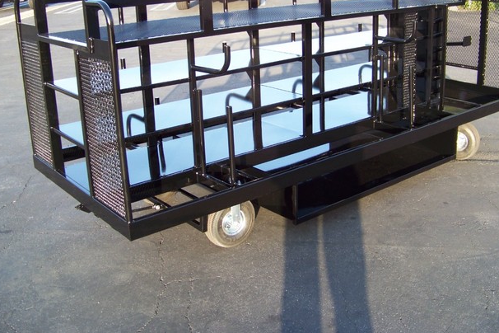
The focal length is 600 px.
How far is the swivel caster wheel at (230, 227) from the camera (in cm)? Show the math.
Edge pixels: (206, 224), (254, 224)
Real size ≈ 25.2 cm
Size in the image = 254 - 206 = 48 px
Depth = focal length · real size / size in the image = 600 · 25.2 / 48 = 315.0 cm
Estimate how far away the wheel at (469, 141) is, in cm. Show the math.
Edge pixels: (469, 123), (467, 159)
Real size ≈ 26.6 cm
Size in the image = √((469 - 467)² + (159 - 123)²) = 36 px
Depth = focal length · real size / size in the image = 600 · 26.6 / 36 = 443.3 cm
